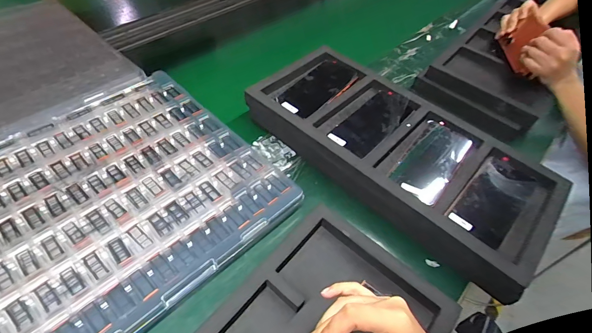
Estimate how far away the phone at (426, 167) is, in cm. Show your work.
Edge pixels: (451, 129), (410, 192)
True size parallel to the image plane ≈ 11.7 cm
Apparent size = √((451 - 410)² + (192 - 129)²) = 75 px
Focal length ≈ 340 px
Depth = focal length · true size / apparent size = 340 · 11.7 / 75 = 53.0 cm
